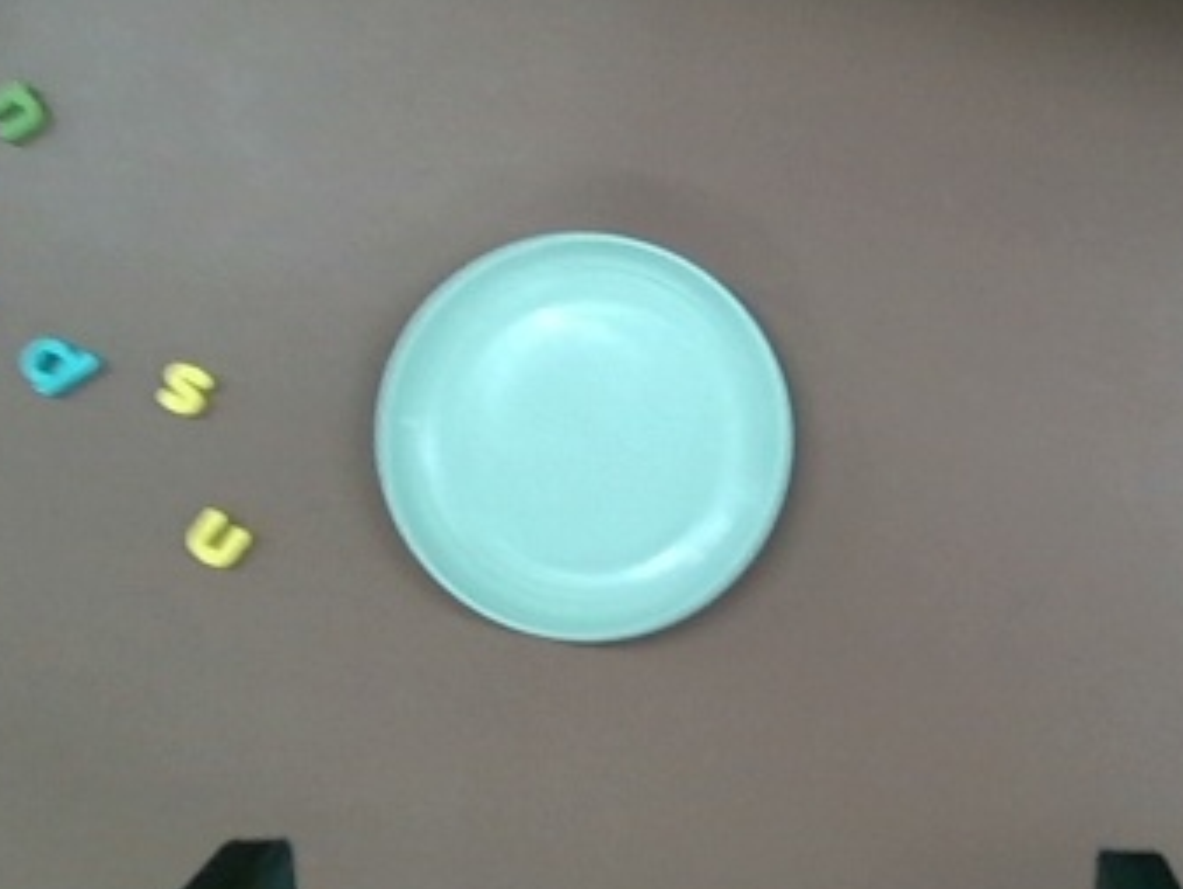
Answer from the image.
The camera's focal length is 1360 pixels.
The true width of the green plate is 20cm.
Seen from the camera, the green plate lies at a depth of 68cm.
